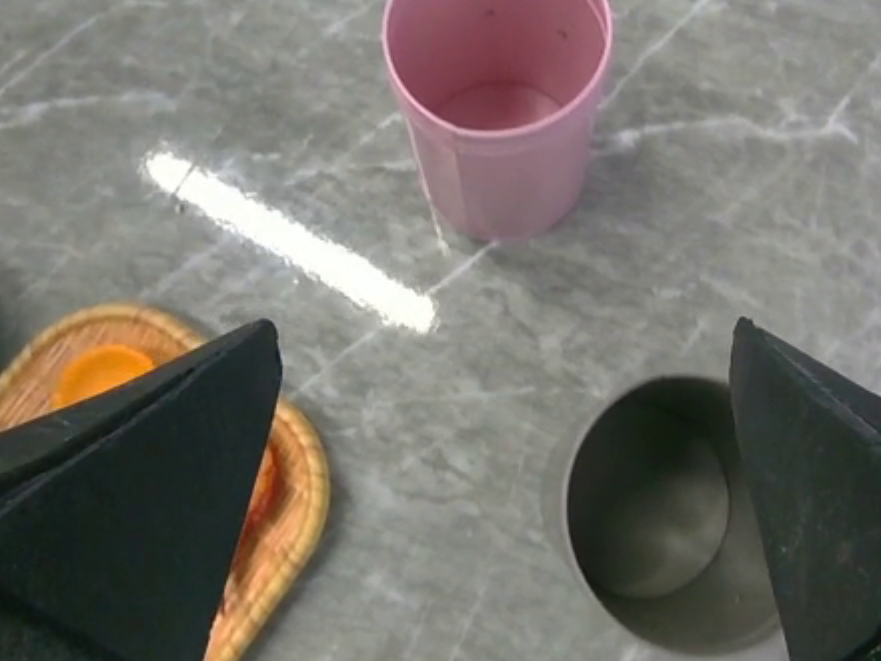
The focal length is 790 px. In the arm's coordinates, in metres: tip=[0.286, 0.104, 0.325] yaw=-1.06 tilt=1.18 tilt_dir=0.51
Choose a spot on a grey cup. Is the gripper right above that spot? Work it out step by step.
Grey cup: at (647, 507)
Going straight down, the gripper lands at: (518, 441)
Error right in the image ≈ 0.072 m
Error up in the image ≈ -0.036 m
Image right, in the arm's axes = (cos(yaw), sin(yaw)) = (cos(-1.06), sin(-1.06)) = (0.489, -0.872)
Image up, in the arm's axes = (-sin(yaw), cos(yaw)) = (0.872, 0.489)
Move = error right · image right + error up · image up = 0.072 · (0.489, -0.872) + (-0.036) · (0.872, 0.489) = (0.004, -0.080) m
Goal = tip + move = (0.286, 0.104) + (0.004, -0.080) = (0.290, 0.024) m
Distance to move = √(0.004² + (-0.080)²) = 0.080 m
Lined up (within 0.02 m)? 0.080 ≥ 0.02, so no
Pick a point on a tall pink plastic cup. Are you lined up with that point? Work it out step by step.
Tall pink plastic cup: at (497, 19)
Going straight down, the gripper lands at: (518, 441)
Error right in the image ≈ -0.013 m
Error up in the image ≈ 0.222 m
Image right, in the arm's axes = (cos(yaw), sin(yaw)) = (cos(-1.06), sin(-1.06)) = (0.489, -0.872)
Image up, in the arm's axes = (-sin(yaw), cos(yaw)) = (0.872, 0.489)
Move = error right · image right + error up · image up = -0.013 · (0.489, -0.872) + 0.222 · (0.872, 0.489) = (0.187, 0.120) m
Goal = tip + move = (0.286, 0.104) + (0.187, 0.120) = (0.473, 0.224) m
Distance to move = √(0.187² + 0.120²) = 0.222 m
Lined up (within 0.02 m)? 0.222 ≥ 0.02, so no
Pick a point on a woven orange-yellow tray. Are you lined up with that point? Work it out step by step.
Woven orange-yellow tray: at (287, 533)
Going straight down, the gripper lands at: (518, 441)
Error right in the image ≈ -0.122 m
Error up in the image ≈ -0.051 m
Image right, in the arm's axes = (cos(yaw), sin(yaw)) = (cos(-1.06), sin(-1.06)) = (0.489, -0.872)
Image up, in the arm's axes = (-sin(yaw), cos(yaw)) = (0.872, 0.489)
Move = error right · image right + error up · image up = -0.122 · (0.489, -0.872) + (-0.051) · (0.872, 0.489) = (-0.104, 0.081) m
Goal = tip + move = (0.286, 0.104) + (-0.104, 0.081) = (0.182, 0.185) m
Distance to move = √((-0.104)² + 0.081²) = 0.132 m
Lined up (within 0.02 m)? 0.132 ≥ 0.02, so no
